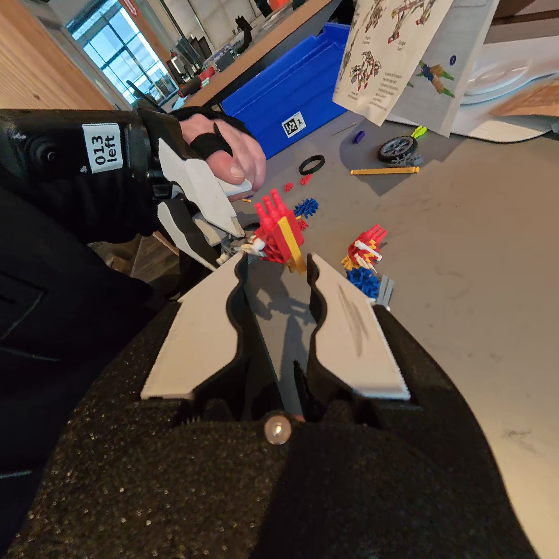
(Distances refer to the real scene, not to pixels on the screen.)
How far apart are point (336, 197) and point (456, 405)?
0.299 m

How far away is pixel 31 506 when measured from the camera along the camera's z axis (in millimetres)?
169

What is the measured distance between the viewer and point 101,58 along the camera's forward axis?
4534 mm

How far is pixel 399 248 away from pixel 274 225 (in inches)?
6.27

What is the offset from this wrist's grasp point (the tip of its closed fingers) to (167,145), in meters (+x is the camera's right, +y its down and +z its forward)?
(-0.081, -0.081, 0.016)

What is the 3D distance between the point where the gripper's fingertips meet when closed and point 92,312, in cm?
24.2

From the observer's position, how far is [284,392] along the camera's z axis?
0.662ft

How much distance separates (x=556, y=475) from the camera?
0.113m

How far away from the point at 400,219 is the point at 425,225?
0.081ft

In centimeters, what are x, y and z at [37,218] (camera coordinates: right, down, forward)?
(-27.4, -6.9, 26.6)

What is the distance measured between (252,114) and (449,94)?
12.77 inches

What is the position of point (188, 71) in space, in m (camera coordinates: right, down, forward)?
(-1.356, -3.107, 3.507)

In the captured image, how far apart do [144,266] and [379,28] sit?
102.80 inches

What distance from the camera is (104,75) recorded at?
171.44 inches

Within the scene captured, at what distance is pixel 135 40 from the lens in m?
4.478

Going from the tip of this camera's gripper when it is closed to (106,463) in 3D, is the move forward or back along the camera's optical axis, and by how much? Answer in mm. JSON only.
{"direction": "back", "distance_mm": 103}

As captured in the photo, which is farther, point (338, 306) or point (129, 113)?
point (129, 113)

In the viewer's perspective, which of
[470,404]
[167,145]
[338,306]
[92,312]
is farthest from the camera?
[92,312]

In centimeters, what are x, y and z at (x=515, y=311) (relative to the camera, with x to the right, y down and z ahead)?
(15.7, 2.1, 15.6)

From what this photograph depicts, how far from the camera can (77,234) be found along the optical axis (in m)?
0.356

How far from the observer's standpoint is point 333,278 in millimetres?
109

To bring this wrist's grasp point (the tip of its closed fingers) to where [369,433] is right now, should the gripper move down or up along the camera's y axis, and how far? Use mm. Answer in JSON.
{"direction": "down", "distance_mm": 48}

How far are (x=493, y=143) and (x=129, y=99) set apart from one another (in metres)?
6.607

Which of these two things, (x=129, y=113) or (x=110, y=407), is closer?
(x=110, y=407)

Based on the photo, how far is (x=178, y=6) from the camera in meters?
4.576

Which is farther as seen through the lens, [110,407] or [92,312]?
[92,312]

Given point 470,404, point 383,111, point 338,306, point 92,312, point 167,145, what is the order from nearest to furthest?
point 338,306
point 470,404
point 167,145
point 383,111
point 92,312
